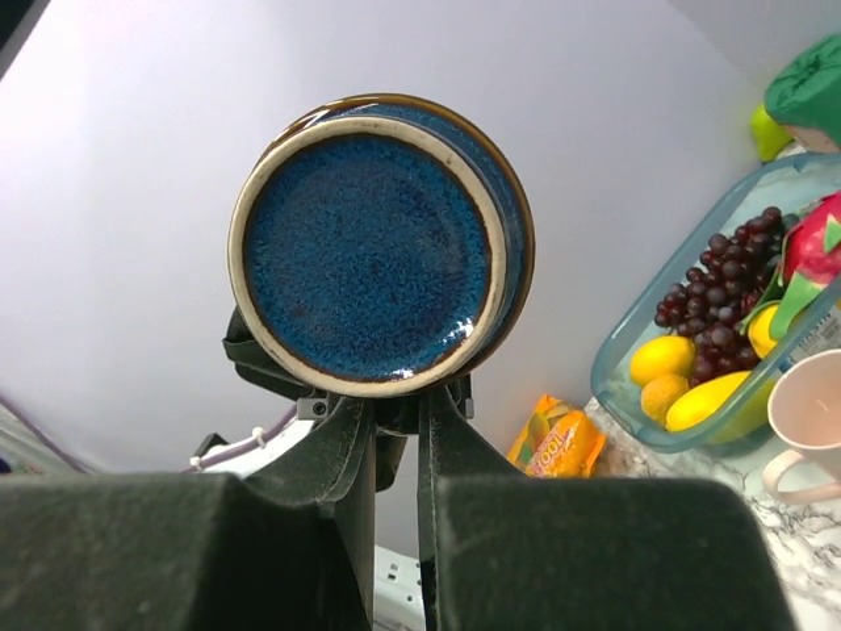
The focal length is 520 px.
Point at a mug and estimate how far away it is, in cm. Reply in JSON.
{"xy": [381, 237], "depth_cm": 9.5}
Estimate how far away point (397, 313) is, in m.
0.098
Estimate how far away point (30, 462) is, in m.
0.702
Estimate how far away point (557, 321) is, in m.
0.800
